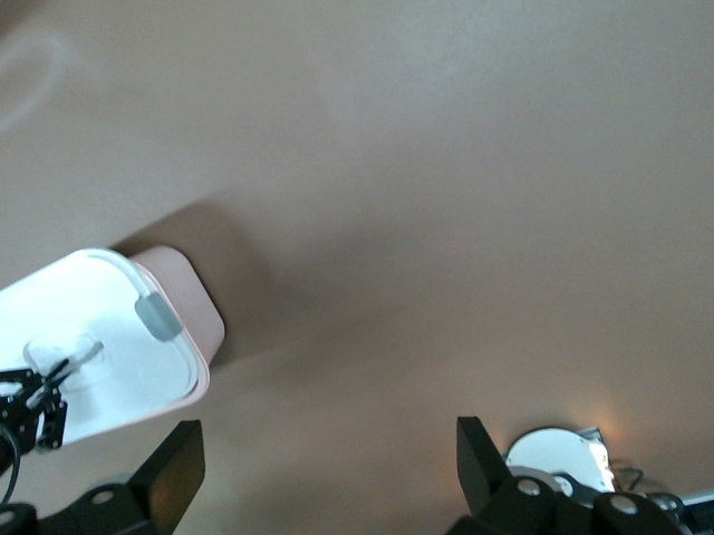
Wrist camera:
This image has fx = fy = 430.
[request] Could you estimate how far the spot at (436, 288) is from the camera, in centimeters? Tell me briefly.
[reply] 67.1 centimeters, roughly.
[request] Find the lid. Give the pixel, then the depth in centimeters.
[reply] (100, 334), 59.4 centimeters
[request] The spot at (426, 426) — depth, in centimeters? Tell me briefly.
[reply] The camera is 77.0 centimeters from the spot at (426, 426).
